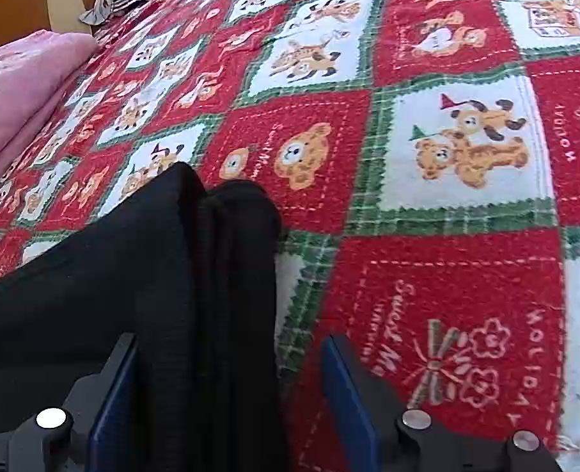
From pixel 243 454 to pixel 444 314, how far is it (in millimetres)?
74

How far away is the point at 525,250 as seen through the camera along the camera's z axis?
11.4 cm

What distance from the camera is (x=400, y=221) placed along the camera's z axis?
144 mm

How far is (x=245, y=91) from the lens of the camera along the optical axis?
0.830 feet

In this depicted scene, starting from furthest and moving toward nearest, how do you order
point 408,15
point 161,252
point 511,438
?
1. point 408,15
2. point 161,252
3. point 511,438

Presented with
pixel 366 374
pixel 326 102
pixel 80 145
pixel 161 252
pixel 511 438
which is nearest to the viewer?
pixel 511 438

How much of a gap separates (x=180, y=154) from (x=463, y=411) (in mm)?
214

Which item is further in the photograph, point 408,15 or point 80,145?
point 80,145

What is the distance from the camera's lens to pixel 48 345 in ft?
0.460

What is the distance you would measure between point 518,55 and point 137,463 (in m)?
0.236

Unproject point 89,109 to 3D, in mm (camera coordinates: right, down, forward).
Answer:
(-267, -174, 464)

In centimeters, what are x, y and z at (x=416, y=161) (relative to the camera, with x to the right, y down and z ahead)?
(5.4, -3.1, 15.8)

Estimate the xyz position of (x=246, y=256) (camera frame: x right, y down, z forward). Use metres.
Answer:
(-0.015, 0.007, 0.137)

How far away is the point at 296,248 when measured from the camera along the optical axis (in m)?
0.158

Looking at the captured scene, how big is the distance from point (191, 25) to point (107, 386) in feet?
1.551

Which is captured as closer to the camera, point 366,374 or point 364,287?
point 366,374

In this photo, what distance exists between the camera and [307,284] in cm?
14.6

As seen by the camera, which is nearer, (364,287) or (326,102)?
(364,287)

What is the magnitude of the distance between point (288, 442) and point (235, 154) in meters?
0.151

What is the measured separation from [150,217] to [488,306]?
0.114m

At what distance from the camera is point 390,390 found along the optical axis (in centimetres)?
8.9

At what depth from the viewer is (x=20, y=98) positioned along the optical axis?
21.64 inches

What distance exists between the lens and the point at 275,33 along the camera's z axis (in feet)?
0.970
